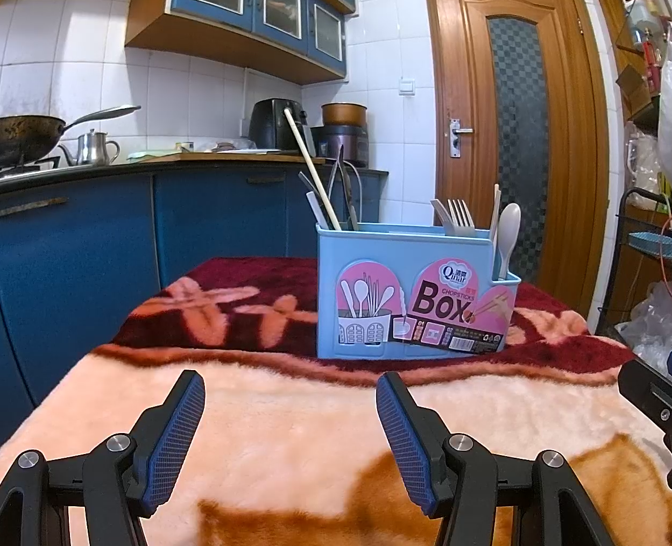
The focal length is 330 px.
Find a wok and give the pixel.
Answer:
[9, 140]

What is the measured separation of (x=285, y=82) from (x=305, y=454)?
1.886 m

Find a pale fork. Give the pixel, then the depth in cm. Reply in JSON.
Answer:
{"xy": [460, 217], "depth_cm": 32.3}

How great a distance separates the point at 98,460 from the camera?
55mm

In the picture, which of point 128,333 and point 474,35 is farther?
point 474,35

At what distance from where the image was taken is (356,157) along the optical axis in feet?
4.954

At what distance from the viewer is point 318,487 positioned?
144 millimetres

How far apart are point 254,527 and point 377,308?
0.184 m

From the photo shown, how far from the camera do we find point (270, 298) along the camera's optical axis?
0.393 metres

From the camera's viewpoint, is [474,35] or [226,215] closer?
[226,215]

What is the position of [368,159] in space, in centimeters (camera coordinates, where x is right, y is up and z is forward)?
(17.2, 56.9, 160.3)

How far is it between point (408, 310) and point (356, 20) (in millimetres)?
1889

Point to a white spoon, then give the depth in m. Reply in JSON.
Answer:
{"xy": [507, 239], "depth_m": 0.303}

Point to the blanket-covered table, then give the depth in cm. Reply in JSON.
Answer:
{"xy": [301, 422], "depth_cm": 19.1}

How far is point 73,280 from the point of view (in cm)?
50.3

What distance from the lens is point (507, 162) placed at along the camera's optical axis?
51.00 inches

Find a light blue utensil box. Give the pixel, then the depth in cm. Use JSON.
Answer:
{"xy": [414, 298], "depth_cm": 26.3}

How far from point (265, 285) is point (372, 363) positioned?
0.219 metres

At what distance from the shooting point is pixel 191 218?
73.9cm

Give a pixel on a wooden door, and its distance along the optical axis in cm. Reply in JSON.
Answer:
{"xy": [510, 121], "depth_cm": 123.6}

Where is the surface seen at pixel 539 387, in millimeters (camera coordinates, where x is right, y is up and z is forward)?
(172, -90, 226)

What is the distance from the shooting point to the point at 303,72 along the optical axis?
4.901ft

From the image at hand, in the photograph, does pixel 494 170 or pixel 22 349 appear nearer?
pixel 22 349
